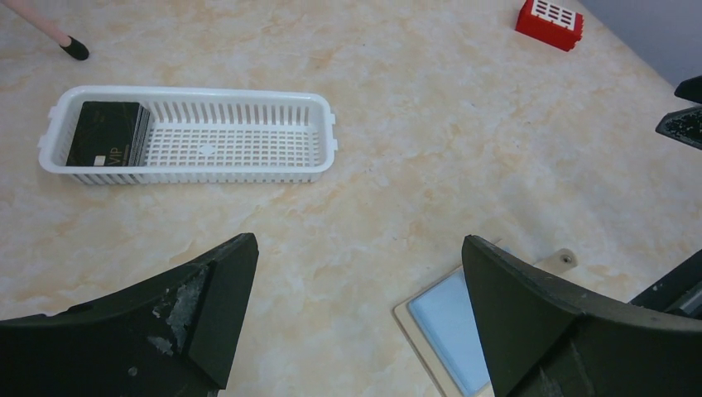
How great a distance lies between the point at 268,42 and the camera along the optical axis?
19.40 inches

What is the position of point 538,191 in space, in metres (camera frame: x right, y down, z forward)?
(0.228, -0.009, 0.447)

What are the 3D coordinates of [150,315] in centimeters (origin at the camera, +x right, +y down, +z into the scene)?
(-4.4, 2.5, 7.5)

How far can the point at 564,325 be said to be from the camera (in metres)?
0.074

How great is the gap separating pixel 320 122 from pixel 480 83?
0.261 meters

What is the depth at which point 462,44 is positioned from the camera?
0.559m

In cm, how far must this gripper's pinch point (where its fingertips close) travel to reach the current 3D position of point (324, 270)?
21.7

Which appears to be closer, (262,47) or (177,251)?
(177,251)

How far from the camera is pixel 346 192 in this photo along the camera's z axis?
40.3 centimetres

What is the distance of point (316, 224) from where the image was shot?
37.9 centimetres

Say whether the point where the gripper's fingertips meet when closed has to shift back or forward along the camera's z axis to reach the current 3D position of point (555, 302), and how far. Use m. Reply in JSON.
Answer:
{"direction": "back", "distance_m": 0.070}

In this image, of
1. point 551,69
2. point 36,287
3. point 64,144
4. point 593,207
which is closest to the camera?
point 36,287

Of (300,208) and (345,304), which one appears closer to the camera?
(345,304)

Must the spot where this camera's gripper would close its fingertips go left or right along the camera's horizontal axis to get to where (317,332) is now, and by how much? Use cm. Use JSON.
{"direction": "left", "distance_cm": 3.6}

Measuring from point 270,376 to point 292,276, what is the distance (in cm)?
8.9

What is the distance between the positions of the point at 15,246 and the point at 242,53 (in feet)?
1.065

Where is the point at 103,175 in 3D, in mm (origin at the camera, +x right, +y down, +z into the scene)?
(-243, -22, 339)

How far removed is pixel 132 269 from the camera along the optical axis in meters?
0.329

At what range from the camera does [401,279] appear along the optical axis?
0.366m

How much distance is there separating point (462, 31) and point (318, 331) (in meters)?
0.509

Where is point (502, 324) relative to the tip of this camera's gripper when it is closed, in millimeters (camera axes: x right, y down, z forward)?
(44, 19, -42)

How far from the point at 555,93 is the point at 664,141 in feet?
0.574

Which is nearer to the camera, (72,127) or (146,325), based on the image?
(146,325)

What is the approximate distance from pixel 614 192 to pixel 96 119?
2.037 feet

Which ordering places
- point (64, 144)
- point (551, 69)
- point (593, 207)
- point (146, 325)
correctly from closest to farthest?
point (146, 325) < point (64, 144) < point (593, 207) < point (551, 69)

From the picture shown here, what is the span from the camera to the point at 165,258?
339mm

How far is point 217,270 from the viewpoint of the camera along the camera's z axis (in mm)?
110
